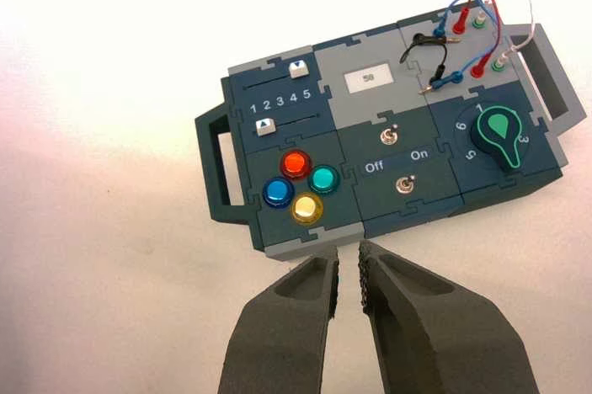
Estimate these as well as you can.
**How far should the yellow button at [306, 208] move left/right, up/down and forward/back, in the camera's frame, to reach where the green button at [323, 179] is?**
Right: 1.6cm, then up: 2.8cm, then forward: 0.7cm.

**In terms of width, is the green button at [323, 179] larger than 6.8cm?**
No.

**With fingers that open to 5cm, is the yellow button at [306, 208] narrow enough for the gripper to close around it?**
Yes.

